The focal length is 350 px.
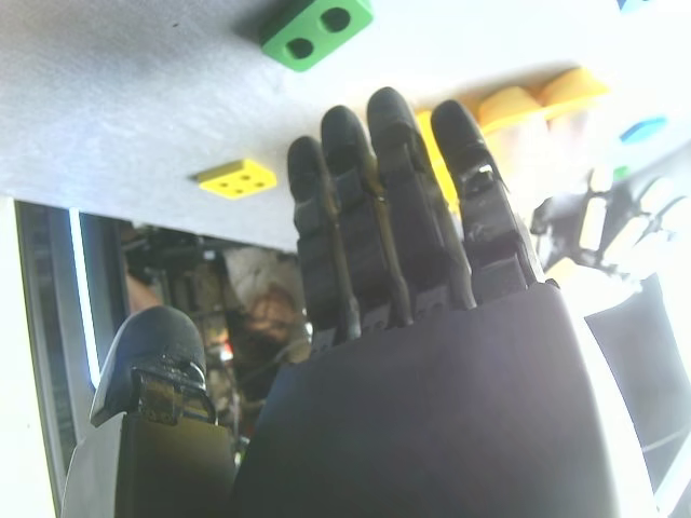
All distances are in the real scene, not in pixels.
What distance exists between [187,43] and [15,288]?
15.55 inches

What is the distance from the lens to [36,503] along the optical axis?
33.8 centimetres

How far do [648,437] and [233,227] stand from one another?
0.702 metres

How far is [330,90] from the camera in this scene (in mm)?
193

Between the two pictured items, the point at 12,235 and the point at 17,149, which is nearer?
the point at 17,149

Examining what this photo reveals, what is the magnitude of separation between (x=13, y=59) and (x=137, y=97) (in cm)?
4.5

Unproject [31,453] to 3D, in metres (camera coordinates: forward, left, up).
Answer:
(0.346, 0.340, -0.179)

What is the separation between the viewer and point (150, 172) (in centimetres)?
23.4

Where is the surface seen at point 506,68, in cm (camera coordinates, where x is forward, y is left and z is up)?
(21.1, -8.2, 12.4)

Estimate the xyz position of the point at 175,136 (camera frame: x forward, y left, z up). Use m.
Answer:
(0.202, 0.111, 0.080)

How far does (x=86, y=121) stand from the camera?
172mm

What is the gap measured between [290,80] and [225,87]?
32 mm

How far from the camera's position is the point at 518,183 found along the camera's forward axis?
0.232 metres

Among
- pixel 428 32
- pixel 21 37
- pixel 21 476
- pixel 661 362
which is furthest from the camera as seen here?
pixel 661 362

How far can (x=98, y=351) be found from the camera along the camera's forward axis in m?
0.430

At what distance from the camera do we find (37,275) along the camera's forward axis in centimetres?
38.9

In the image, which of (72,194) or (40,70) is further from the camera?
(72,194)

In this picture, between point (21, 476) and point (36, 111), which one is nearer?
point (36, 111)

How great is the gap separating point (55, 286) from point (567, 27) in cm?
53.5

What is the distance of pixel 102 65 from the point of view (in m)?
0.141

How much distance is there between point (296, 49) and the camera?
15.0 cm

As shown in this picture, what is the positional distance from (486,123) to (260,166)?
160 mm

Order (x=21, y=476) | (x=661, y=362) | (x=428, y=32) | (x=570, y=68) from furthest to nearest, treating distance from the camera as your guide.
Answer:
(x=661, y=362) → (x=21, y=476) → (x=570, y=68) → (x=428, y=32)
